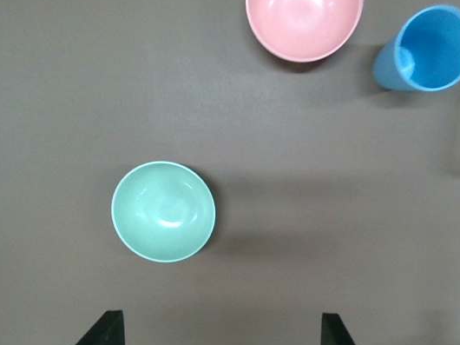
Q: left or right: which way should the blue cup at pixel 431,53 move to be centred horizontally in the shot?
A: Left
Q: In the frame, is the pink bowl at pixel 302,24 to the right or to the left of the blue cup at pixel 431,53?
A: Left
